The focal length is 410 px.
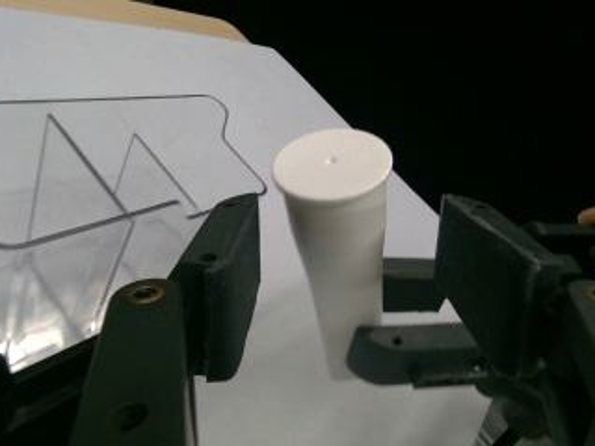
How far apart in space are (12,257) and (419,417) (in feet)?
0.872

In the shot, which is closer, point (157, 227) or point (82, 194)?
point (157, 227)

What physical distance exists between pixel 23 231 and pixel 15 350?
0.210 ft

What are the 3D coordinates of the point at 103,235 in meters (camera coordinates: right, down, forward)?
(-0.065, 0.004, 0.139)

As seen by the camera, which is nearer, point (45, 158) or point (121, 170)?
point (45, 158)

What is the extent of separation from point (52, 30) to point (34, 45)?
34mm

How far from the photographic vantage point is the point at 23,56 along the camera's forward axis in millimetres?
321

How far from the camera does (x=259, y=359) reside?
0.249 m

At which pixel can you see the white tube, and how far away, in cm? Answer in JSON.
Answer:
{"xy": [343, 244], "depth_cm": 10.7}

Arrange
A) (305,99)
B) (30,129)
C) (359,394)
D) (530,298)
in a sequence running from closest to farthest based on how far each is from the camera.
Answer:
(530,298)
(30,129)
(359,394)
(305,99)

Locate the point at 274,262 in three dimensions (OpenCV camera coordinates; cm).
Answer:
(-1.7, 3.0, 31.1)

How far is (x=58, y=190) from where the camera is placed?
0.194 meters

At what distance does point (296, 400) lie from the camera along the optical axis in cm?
24.3

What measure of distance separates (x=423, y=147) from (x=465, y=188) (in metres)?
0.136

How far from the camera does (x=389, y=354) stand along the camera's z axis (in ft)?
0.391

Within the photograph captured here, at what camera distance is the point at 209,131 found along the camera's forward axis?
226 mm

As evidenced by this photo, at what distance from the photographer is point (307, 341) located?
276 millimetres

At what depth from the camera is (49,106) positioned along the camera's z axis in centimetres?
16.0
